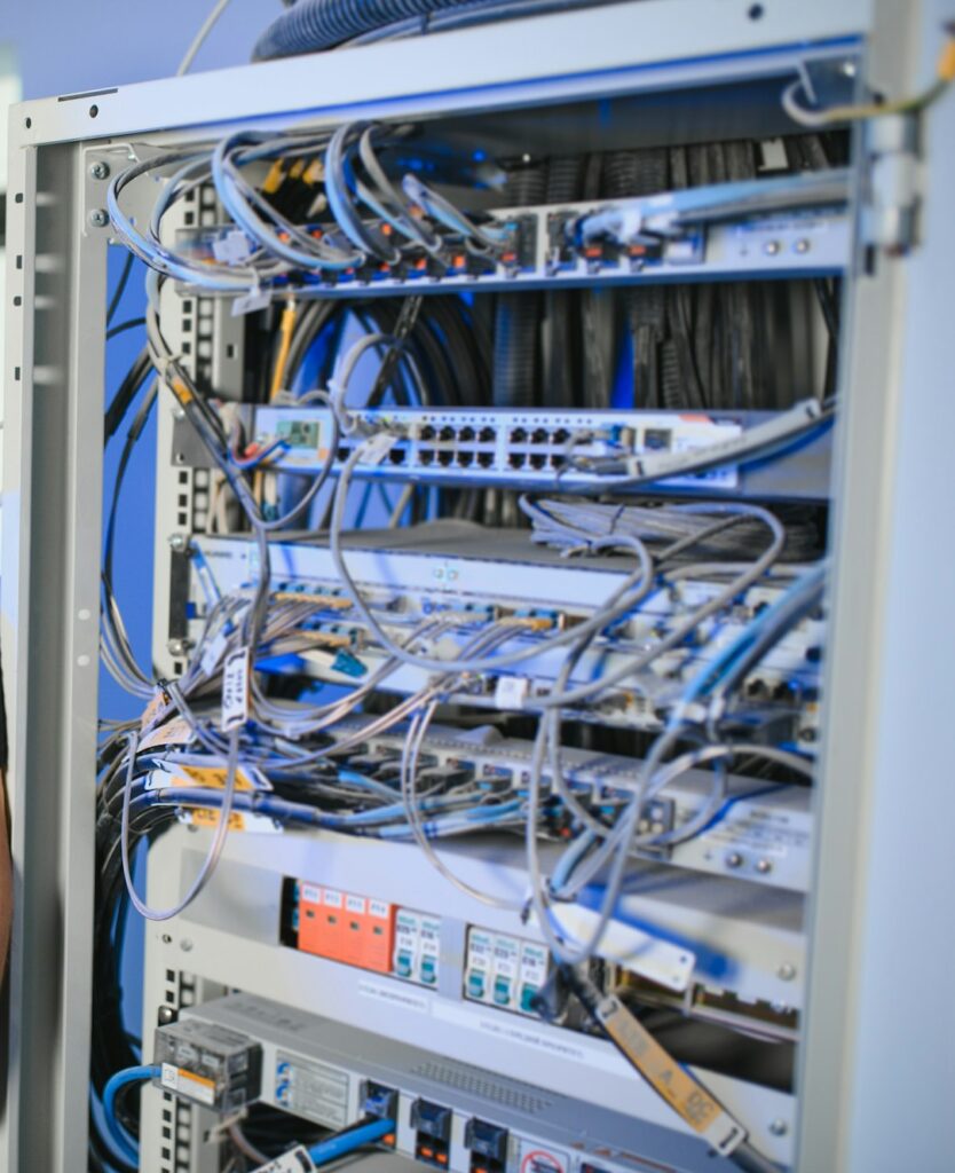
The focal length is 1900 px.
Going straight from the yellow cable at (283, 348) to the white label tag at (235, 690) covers 261 millimetres.
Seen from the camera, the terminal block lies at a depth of 1183 millimetres.
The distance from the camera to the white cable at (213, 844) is 1180 millimetres.
